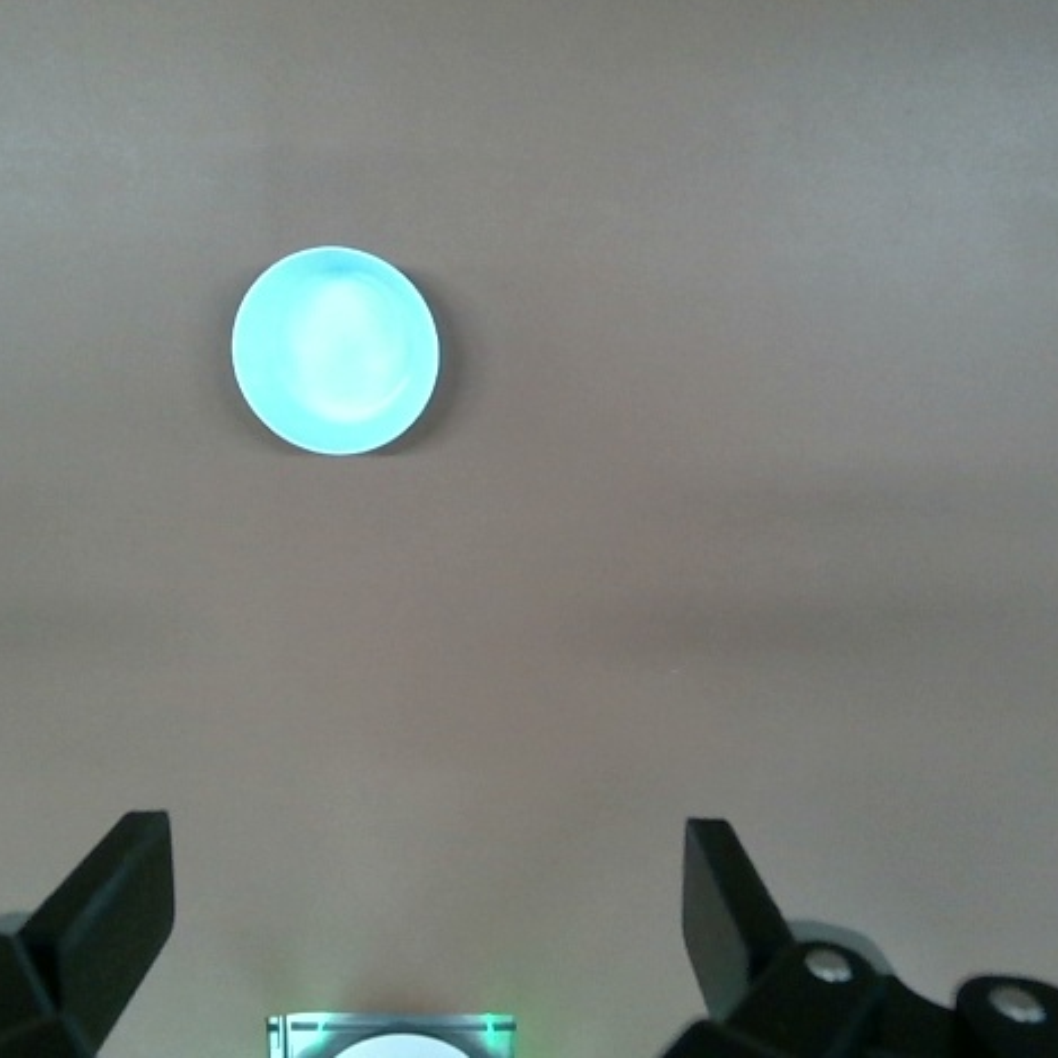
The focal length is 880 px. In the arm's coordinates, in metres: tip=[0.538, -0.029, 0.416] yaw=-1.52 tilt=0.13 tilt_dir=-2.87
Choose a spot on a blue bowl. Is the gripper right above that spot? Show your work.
Blue bowl: at (334, 334)
Going straight down, the gripper lands at: (451, 459)
Offset right in the picture ~ -0.071 m
Offset up in the picture ~ 0.082 m
Picture right, in the arm's axes = (cos(yaw), sin(yaw)) = (cos(-1.52), sin(-1.52)) = (0.051, -0.999)
Picture up, in the arm's axes = (-sin(yaw), cos(yaw)) = (0.999, 0.051)
Move = offset right * picture right + offset up * picture up = -0.071 * (0.051, -0.999) + 0.082 * (0.999, 0.051) = (0.078, 0.075) m
Goal = tip + move = (0.538, -0.029) + (0.078, 0.075) = (0.616, 0.046) m
Distance to move = sqrt(0.078**2 + 0.075**2) = 0.108 m
Lined up (within 0.02 m)? 0.108 >= 0.02, so no
